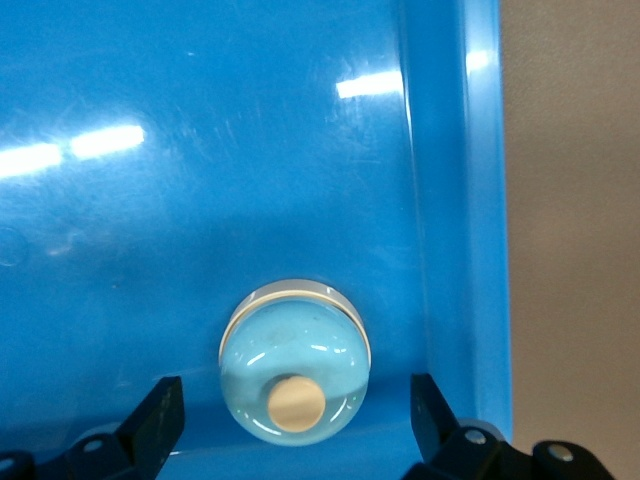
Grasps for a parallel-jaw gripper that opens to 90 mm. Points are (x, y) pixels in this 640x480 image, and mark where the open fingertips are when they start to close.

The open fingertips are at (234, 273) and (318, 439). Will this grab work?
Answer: Yes

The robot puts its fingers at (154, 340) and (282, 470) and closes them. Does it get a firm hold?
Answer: No

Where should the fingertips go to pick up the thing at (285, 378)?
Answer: [[201, 340], [391, 362]]

